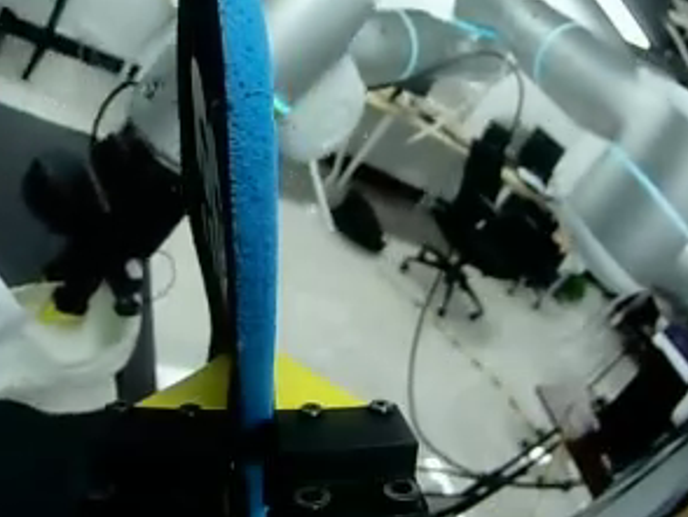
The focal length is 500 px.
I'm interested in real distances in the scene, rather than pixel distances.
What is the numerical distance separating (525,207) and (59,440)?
3876 mm

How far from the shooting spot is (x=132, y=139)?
1.055 feet

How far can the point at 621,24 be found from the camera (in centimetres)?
353.4

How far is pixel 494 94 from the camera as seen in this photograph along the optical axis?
12.481 ft

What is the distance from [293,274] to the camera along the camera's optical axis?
2.390m

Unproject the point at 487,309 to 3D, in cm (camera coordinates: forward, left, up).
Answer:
(353.5, -106.1, -40.0)

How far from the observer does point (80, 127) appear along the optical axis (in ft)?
7.240

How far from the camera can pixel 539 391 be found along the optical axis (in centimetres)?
115.6

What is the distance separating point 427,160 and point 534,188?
3.446 feet

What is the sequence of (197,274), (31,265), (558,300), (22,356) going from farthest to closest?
(558,300) > (197,274) > (31,265) > (22,356)

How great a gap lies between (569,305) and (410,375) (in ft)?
11.630

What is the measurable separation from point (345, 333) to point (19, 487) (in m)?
1.979

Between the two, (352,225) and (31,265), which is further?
(352,225)

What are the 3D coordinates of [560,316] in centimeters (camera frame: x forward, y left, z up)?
(455.3, -214.3, -64.0)

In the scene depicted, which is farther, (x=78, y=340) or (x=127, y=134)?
(x=78, y=340)

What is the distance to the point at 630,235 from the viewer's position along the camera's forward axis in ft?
1.231

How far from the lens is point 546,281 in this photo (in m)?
4.461

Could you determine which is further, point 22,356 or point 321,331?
point 321,331

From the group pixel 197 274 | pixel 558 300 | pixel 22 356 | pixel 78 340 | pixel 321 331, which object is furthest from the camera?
pixel 558 300

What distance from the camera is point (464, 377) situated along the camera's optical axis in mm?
2611

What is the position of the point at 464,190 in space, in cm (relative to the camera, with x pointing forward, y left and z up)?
(305.2, -76.9, 40.5)

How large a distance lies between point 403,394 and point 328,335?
441 mm

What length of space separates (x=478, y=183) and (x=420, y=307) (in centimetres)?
86.5
